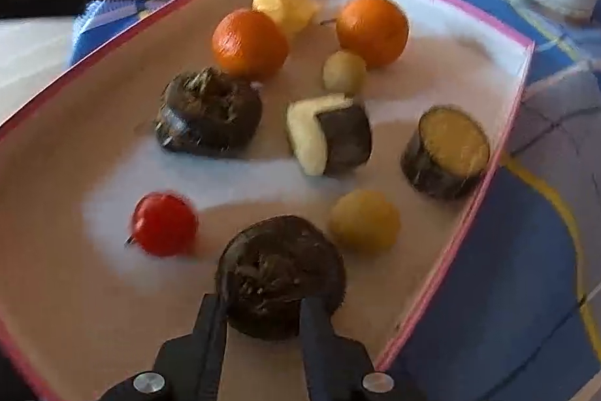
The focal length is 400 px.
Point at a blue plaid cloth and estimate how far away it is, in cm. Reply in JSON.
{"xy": [595, 236], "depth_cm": 16.4}
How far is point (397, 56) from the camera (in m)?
0.204
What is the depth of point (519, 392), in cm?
12.6
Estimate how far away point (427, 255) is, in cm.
15.7
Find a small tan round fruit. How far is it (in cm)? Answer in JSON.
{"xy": [362, 218], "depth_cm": 14.3}
